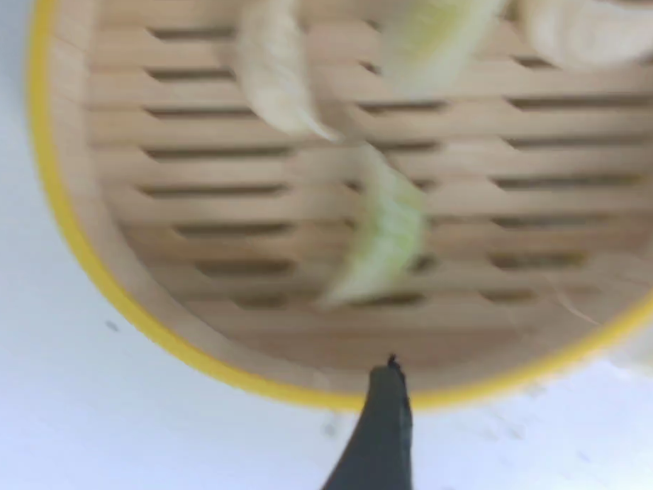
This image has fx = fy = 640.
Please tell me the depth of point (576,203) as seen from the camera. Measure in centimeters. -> 21.2 centimeters
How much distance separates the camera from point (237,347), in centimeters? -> 21.4 centimeters
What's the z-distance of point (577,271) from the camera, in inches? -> 8.3 inches
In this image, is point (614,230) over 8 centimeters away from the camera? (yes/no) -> Yes
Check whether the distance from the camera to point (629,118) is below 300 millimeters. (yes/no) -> Yes
